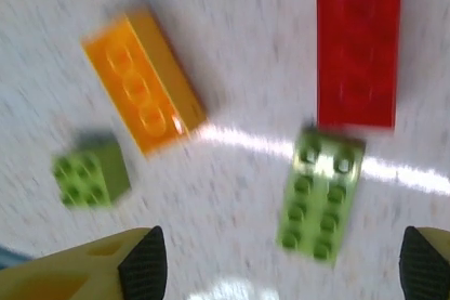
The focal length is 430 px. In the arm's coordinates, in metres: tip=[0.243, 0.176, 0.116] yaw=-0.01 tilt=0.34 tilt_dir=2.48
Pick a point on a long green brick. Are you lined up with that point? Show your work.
Long green brick: pixel (320, 193)
Where the gripper would land: (339, 122)
Error right in the image: about -0.010 m
Error up in the image: about -0.040 m
Image right, in the arm's axes = (cos(yaw), sin(yaw)) = (cos(-0.01), sin(-0.01)) = (1.000, -0.010)
Image up, in the arm's axes = (-sin(yaw), cos(yaw)) = (0.010, 1.000)
Move = error right * image right + error up * image up = -0.010 * (1.000, -0.010) + (-0.040) * (0.010, 1.000) = (-0.010, -0.040) m
New position = tip + move = (0.243, 0.176) + (-0.010, -0.040) = (0.233, 0.136) m
Length of the move = sqrt((-0.010)^2 + (-0.040)^2) = 0.041 m
Lined up (within 0.02 m)? 0.041 >= 0.02, so no
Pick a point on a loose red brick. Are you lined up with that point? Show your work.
Loose red brick: pixel (358, 47)
Where the gripper would land: (339, 122)
Error right in the image: about 0.007 m
Error up in the image: about 0.031 m
Image right, in the arm's axes = (cos(yaw), sin(yaw)) = (cos(-0.01), sin(-0.01)) = (1.000, -0.010)
Image up, in the arm's axes = (-sin(yaw), cos(yaw)) = (0.010, 1.000)
Move = error right * image right + error up * image up = 0.007 * (1.000, -0.010) + 0.031 * (0.010, 1.000) = (0.007, 0.031) m
New position = tip + move = (0.243, 0.176) + (0.007, 0.031) = (0.250, 0.207) m
Length of the move = sqrt(0.007^2 + 0.031^2) = 0.032 m
Lined up (within 0.02 m)? 0.032 >= 0.02, so no
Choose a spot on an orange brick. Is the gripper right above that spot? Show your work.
Orange brick: pixel (143, 79)
Where the gripper would land: (339, 122)
Error right in the image: about -0.092 m
Error up in the image: about 0.013 m
Image right, in the arm's axes = (cos(yaw), sin(yaw)) = (cos(-0.01), sin(-0.01)) = (1.000, -0.010)
Image up, in the arm's axes = (-sin(yaw), cos(yaw)) = (0.010, 1.000)
Move = error right * image right + error up * image up = -0.092 * (1.000, -0.010) + 0.013 * (0.010, 1.000) = (-0.092, 0.014) m
New position = tip + move = (0.243, 0.176) + (-0.092, 0.014) = (0.151, 0.190) m
Length of the move = sqrt((-0.092)^2 + 0.014^2) = 0.093 m
Lined up (within 0.02 m)? 0.093 >= 0.02, so no
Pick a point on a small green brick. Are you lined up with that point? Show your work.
Small green brick: pixel (91, 171)
Where the gripper would land: (339, 122)
Error right in the image: about -0.132 m
Error up in the image: about -0.039 m
Image right, in the arm's axes = (cos(yaw), sin(yaw)) = (cos(-0.01), sin(-0.01)) = (1.000, -0.010)
Image up, in the arm's axes = (-sin(yaw), cos(yaw)) = (0.010, 1.000)
Move = error right * image right + error up * image up = -0.132 * (1.000, -0.010) + (-0.039) * (0.010, 1.000) = (-0.132, -0.038) m
New position = tip + move = (0.243, 0.176) + (-0.132, -0.038) = (0.111, 0.138) m
Length of the move = sqrt((-0.132)^2 + (-0.038)^2) = 0.137 m
Lined up (within 0.02 m)? 0.137 >= 0.02, so no
